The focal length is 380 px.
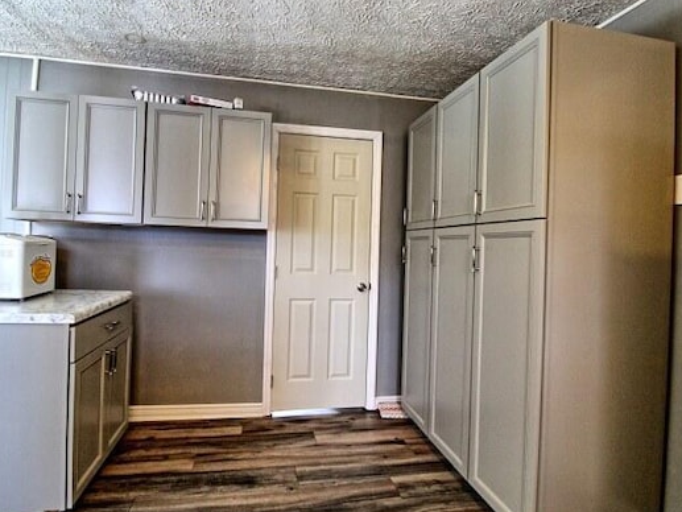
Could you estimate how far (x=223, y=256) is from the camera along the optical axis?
106 inches

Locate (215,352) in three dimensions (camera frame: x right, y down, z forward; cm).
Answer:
(-90, 69, 267)

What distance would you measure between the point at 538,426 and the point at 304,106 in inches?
96.4

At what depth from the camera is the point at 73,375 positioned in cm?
157

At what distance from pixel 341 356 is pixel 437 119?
1.80 metres

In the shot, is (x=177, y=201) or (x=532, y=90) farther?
(x=177, y=201)

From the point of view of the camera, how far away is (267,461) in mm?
2170

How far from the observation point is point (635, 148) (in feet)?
5.13

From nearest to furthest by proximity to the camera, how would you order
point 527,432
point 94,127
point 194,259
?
point 527,432 → point 94,127 → point 194,259

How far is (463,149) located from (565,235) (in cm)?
77

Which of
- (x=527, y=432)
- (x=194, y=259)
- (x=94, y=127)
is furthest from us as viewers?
(x=194, y=259)

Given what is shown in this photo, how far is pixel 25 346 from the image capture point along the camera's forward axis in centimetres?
151

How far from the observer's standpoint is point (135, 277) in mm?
2562

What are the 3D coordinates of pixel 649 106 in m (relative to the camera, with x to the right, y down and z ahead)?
(1.24, -0.60, 1.58)

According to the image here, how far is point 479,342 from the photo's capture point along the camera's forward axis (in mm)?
1864

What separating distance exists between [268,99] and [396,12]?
116cm

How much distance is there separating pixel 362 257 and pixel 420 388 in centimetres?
101

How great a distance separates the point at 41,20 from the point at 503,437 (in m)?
3.17

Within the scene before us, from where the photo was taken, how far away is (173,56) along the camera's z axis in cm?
242

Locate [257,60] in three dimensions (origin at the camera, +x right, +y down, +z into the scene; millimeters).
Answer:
(-544, -1274, 2459)

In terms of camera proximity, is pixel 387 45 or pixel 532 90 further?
pixel 387 45

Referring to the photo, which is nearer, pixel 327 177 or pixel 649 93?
pixel 649 93

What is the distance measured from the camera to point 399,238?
9.75 feet
